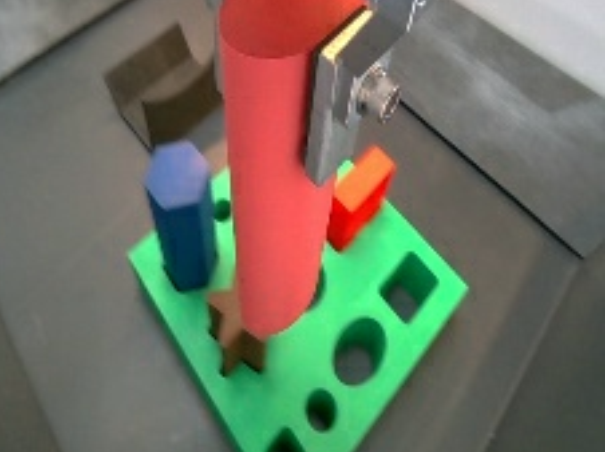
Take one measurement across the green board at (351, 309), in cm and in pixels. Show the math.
Physical size ≈ 23.9 cm
Endpoints: (206, 392), (441, 259)
Apparent size = √((441 − 206)² + (392 − 259)²) = 270 px
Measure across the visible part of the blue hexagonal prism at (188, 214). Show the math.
Physical size ≈ 4.6 cm
Endpoints: (153, 218), (212, 213)
Apparent size = √((212 − 153)² + (218 − 213)²) = 59 px
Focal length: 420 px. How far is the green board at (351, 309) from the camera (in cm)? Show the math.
Depth = focal length × physical size / apparent size = 420 × 23.9 / 270 = 37.2 cm
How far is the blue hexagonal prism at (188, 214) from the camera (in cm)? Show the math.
Depth = focal length × physical size / apparent size = 420 × 4.6 / 59 = 32.7 cm
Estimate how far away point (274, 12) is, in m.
0.126
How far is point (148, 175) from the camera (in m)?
0.318
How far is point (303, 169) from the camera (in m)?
0.146
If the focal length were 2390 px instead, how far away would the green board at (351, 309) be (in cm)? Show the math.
Depth = focal length × physical size / apparent size = 2390 × 23.9 / 270 = 211.6 cm
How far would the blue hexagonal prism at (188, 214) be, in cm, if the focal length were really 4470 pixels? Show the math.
Depth = focal length × physical size / apparent size = 4470 × 4.6 / 59 = 348.5 cm
